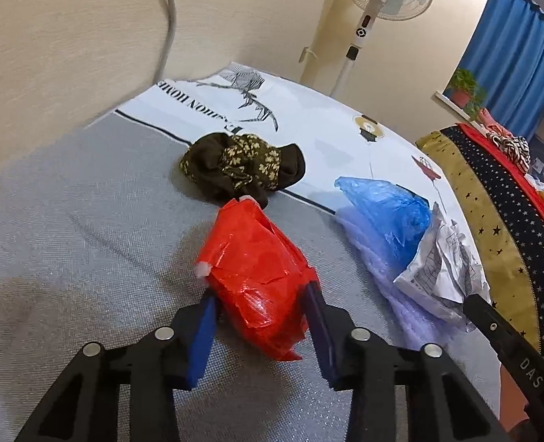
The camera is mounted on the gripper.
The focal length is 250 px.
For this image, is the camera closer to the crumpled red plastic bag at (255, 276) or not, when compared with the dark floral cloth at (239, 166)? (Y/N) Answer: Y
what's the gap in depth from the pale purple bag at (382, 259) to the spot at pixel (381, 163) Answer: 15.9 centimetres
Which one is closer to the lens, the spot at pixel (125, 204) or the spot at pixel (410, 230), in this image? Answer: the spot at pixel (125, 204)
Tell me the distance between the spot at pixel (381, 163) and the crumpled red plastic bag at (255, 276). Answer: 30.0 centimetres
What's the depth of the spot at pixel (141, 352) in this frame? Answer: 6.3 centimetres
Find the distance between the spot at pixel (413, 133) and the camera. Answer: 131.0 centimetres
